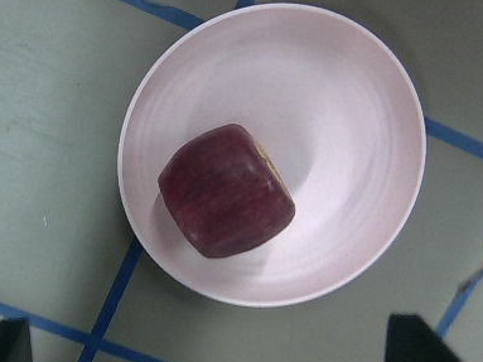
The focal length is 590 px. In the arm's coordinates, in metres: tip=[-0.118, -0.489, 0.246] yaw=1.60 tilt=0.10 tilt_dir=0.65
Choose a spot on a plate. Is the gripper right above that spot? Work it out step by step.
Plate: at (295, 72)
Where the gripper would land: (171, 157)
Gap right in the picture: about 0.082 m
Gap up in the picture: about 0.044 m
Picture right, in the arm's axes = (cos(yaw), sin(yaw)) = (cos(1.60), sin(1.60)) = (-0.029, 1.000)
Picture up, in the arm's axes = (-sin(yaw), cos(yaw)) = (-1.000, -0.029)
Move = gap right * picture right + gap up * picture up = 0.082 * (-0.029, 1.000) + 0.044 * (-1.000, -0.029) = (-0.046, 0.081) m
New position = tip + move = (-0.118, -0.489) + (-0.046, 0.081) = (-0.164, -0.408) m
Distance to move = sqrt((-0.046)^2 + 0.081^2) = 0.093 m
Lined up (within 0.02 m)? 0.093 >= 0.02, so no
